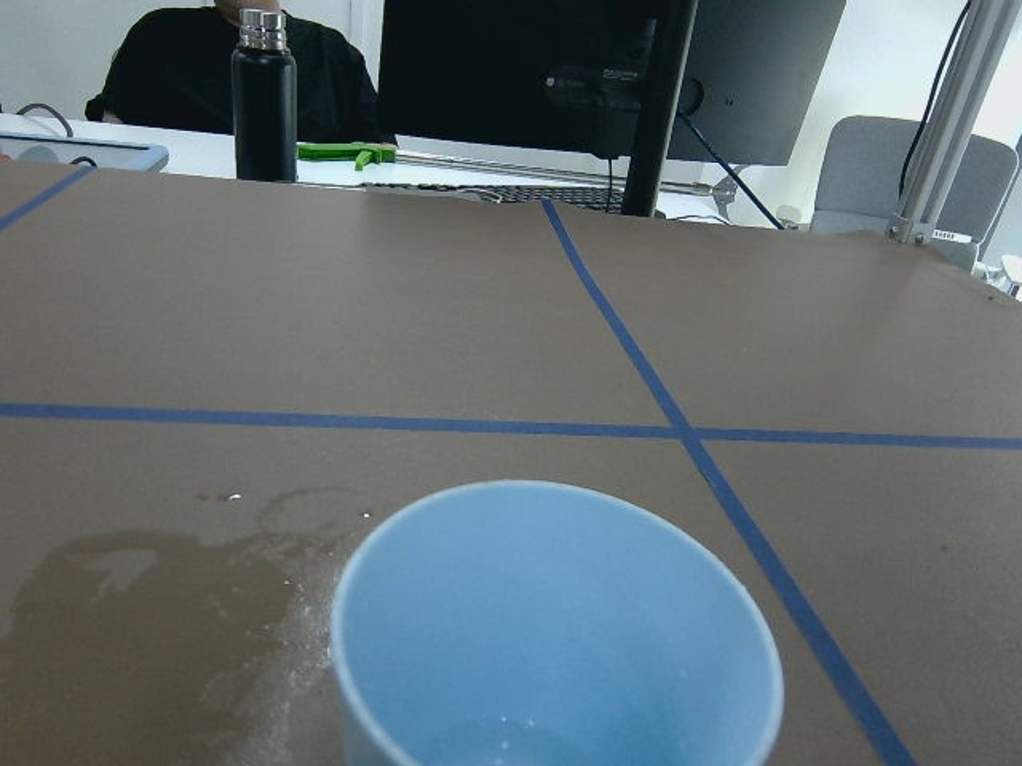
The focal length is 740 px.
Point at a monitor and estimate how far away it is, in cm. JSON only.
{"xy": [508, 72], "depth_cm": 75.4}
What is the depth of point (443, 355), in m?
0.399
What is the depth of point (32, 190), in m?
0.551
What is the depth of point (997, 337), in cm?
54.5
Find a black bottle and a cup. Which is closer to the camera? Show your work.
Black bottle: pixel (264, 72), depth ≈ 81.1 cm
Cup: pixel (530, 623), depth ≈ 16.9 cm
Depths: 16.9 < 81.1
Answer: cup
